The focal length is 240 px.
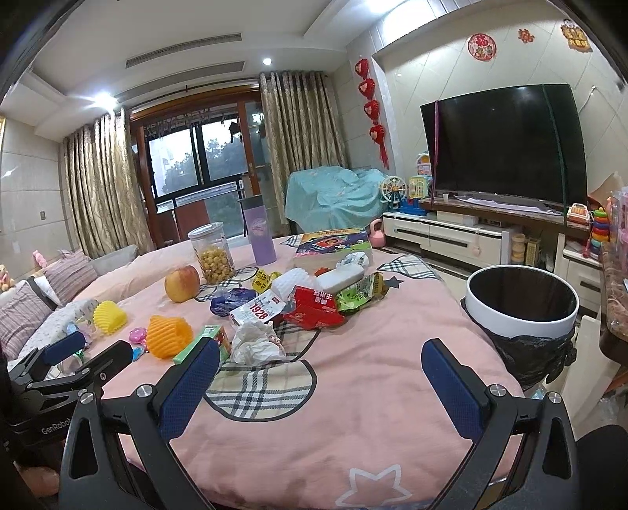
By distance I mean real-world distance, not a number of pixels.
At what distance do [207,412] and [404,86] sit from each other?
2504mm

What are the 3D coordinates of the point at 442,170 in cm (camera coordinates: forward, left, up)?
(148.6, -89.2, 71.6)

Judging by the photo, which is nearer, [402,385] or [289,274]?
[402,385]

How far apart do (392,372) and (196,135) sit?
440.4cm

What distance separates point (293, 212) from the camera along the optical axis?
100.11 inches

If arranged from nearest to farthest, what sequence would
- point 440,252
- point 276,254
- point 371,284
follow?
point 371,284 < point 276,254 < point 440,252

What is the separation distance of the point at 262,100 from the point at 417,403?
9.985 feet

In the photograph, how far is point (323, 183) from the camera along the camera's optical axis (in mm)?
2323

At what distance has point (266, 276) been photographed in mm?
450

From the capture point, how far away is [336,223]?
199.6 cm

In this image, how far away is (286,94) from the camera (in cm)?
230.9

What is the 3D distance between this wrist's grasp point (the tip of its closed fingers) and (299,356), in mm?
180

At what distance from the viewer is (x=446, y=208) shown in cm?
143.7

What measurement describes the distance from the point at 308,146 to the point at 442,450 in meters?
3.007

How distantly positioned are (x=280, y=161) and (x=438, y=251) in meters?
1.975

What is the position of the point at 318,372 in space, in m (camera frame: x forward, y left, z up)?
(0.258, 0.001, -0.117)

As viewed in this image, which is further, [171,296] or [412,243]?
[412,243]

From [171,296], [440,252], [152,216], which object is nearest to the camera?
[171,296]

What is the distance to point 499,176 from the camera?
1.107 metres

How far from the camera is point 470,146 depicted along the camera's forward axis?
1.210m

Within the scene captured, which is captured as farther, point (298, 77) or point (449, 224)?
point (298, 77)

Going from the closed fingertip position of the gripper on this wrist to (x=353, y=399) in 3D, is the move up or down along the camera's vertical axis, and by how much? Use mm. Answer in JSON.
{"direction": "down", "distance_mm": 93}

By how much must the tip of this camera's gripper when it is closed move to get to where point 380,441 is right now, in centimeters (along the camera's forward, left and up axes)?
(3.4, -5.1, -10.9)

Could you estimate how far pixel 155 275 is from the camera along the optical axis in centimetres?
142.7

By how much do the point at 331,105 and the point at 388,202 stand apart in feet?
5.425

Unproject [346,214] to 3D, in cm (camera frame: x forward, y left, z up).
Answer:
(201.4, -22.9, 46.6)

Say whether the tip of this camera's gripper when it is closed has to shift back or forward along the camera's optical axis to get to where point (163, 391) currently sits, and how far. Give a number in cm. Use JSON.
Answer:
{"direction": "back", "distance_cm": 6.6}
